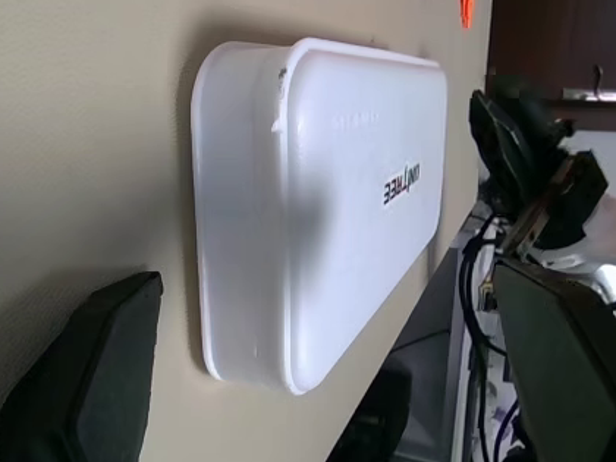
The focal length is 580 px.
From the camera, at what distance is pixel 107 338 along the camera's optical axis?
0.093 metres

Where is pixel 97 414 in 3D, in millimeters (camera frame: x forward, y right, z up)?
(82, -31, -27)

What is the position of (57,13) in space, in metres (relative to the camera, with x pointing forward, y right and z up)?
(0.102, -0.044, 0.038)

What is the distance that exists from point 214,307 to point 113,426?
0.063 m

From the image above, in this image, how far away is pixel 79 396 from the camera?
0.079 m

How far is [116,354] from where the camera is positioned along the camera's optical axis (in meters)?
0.096

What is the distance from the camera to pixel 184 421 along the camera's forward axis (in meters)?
0.157

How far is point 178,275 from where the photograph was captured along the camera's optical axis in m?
0.146

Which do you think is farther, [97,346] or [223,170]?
[223,170]

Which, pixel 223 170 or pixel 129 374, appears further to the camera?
pixel 223 170

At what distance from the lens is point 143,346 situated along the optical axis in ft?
0.363

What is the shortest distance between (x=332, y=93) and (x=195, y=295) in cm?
6.4

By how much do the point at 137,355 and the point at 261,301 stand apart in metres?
0.042

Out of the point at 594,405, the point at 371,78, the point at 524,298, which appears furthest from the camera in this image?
the point at 371,78

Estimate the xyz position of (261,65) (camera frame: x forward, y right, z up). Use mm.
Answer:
(132, -10, 37)

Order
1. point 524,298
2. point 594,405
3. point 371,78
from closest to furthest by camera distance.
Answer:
1. point 594,405
2. point 524,298
3. point 371,78

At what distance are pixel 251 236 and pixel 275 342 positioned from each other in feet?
0.089

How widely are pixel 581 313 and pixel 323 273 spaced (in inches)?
2.93

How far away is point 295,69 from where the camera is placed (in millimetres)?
132

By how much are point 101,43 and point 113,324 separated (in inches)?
2.18

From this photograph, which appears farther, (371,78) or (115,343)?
(371,78)

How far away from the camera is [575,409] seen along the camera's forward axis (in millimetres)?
86

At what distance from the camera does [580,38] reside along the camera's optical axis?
2.132 metres
